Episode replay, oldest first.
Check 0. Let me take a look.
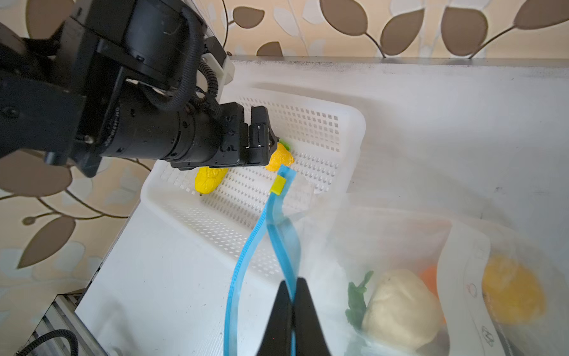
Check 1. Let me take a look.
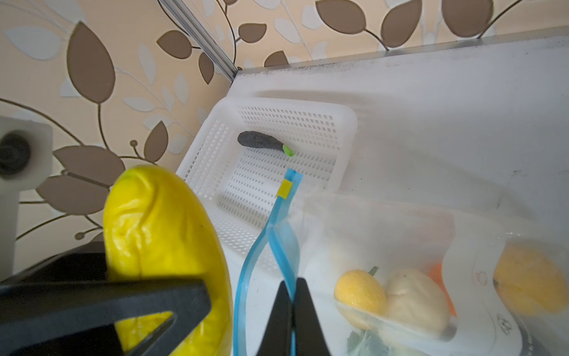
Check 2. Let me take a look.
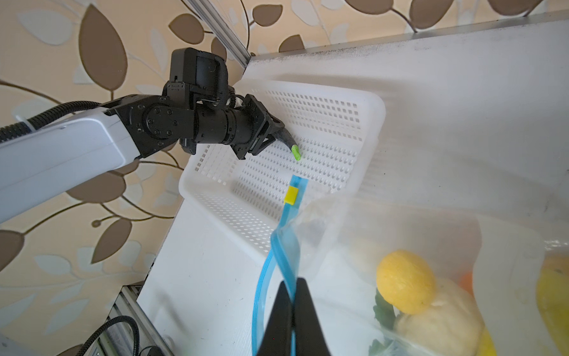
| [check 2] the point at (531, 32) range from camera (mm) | 302 |
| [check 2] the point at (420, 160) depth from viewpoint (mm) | 326 |
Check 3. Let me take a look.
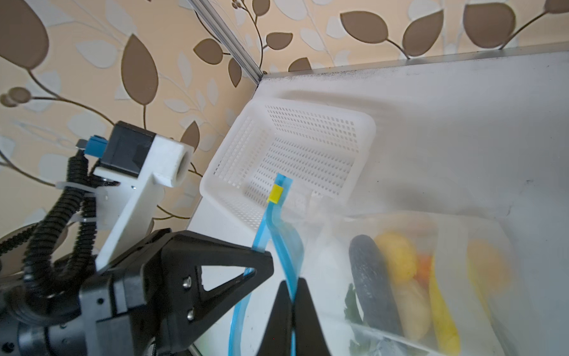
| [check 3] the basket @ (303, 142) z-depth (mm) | 526 |
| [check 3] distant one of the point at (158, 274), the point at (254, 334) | point at (254, 334) |
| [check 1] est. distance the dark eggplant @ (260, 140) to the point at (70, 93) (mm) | 413 |
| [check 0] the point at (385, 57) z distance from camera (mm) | 474 |
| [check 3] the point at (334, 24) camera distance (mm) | 495 |
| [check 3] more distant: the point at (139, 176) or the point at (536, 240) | point at (536, 240) |
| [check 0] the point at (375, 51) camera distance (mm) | 474 |
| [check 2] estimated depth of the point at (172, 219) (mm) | 669 |
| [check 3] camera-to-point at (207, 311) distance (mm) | 161 |
